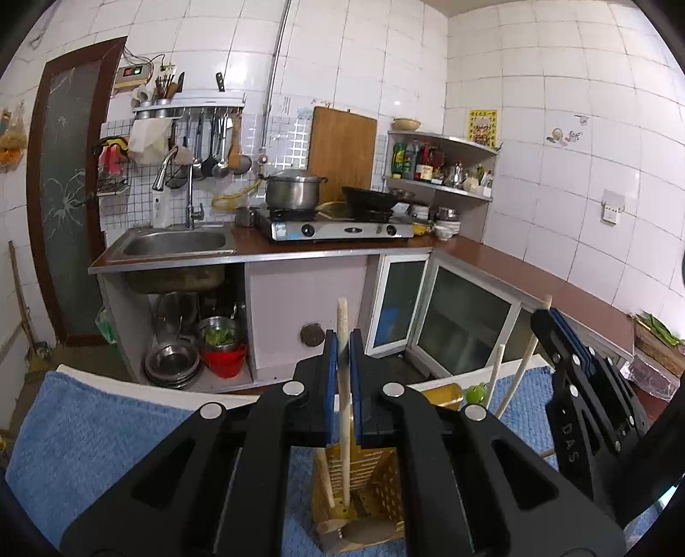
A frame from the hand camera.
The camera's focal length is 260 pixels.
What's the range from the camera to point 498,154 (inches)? about 54.2 inches
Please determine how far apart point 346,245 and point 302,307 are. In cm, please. about 32.8 centimetres
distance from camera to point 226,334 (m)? about 1.114 metres
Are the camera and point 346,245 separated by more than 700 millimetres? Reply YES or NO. YES
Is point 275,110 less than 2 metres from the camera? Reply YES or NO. YES
